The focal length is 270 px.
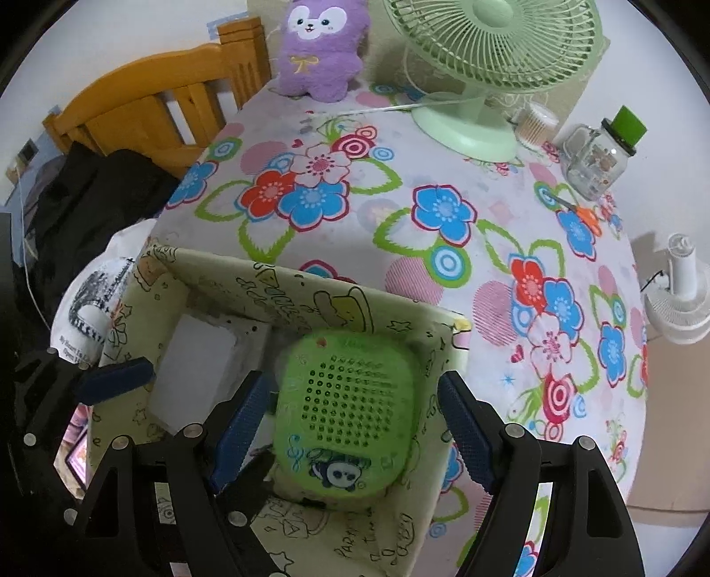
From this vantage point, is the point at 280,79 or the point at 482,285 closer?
the point at 482,285

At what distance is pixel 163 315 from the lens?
15.5 cm

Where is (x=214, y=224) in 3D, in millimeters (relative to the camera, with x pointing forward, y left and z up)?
(255, 146, 84)

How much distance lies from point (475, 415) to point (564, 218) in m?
0.368

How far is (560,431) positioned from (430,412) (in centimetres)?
20.0

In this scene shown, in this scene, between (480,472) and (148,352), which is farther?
(148,352)

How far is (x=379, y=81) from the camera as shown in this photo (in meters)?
0.370

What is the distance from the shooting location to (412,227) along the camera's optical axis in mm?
262

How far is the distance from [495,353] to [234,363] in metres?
0.216

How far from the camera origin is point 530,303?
0.241 meters

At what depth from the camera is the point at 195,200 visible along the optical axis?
0.874ft

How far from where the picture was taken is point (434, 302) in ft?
0.770

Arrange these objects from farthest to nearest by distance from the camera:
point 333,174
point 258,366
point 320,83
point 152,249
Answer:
point 320,83
point 333,174
point 258,366
point 152,249

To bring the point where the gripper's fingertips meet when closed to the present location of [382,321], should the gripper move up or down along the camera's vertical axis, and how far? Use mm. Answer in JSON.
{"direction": "up", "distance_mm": 27}

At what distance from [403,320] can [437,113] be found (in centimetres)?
34.3

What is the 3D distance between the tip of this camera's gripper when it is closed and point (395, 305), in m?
0.041

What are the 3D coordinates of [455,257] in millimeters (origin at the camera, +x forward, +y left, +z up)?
(253, -102, 46)

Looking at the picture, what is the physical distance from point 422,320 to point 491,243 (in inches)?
7.28

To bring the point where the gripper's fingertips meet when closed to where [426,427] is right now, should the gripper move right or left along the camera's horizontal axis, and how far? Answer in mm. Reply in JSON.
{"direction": "right", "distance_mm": 36}

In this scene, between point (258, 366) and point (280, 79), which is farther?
point (280, 79)

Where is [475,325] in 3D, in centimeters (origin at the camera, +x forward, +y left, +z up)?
(23.1, -11.1, -1.9)

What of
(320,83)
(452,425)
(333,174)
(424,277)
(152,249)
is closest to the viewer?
(452,425)

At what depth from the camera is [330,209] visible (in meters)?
0.265

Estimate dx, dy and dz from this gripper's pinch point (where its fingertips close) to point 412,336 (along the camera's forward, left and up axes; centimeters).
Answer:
(2.2, -3.3, 1.8)

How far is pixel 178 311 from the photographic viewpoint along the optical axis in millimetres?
169

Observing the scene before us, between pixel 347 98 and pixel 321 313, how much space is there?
38.1 cm

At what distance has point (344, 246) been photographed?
251 millimetres
